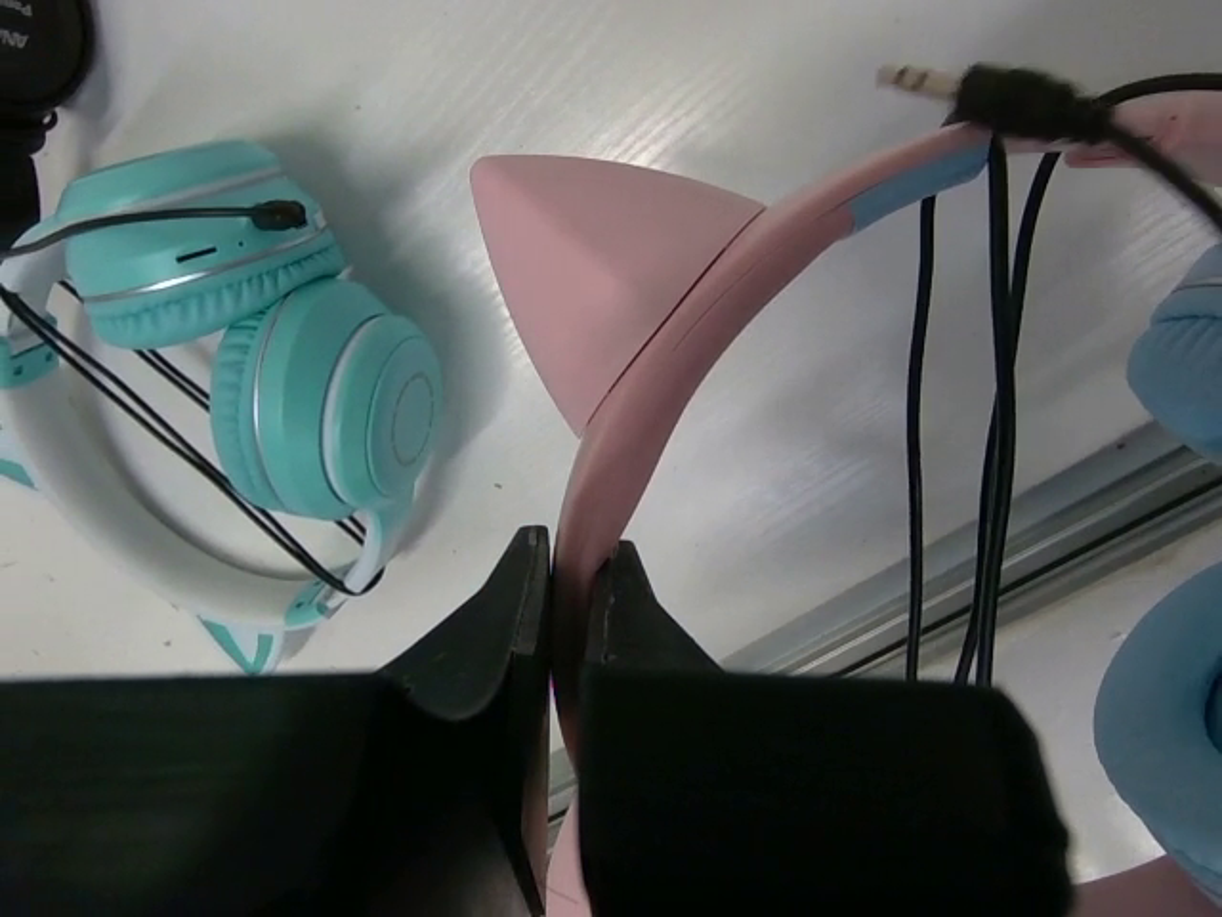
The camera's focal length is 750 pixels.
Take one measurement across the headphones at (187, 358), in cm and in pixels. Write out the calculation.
Real size ≈ 16.3 cm
Endpoints: (61, 201), (370, 585)
Size in the image = √((370 − 61)² + (585 − 201)²) = 493 px
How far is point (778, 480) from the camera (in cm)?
28.9
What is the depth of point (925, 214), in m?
0.243
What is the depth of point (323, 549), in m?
0.342
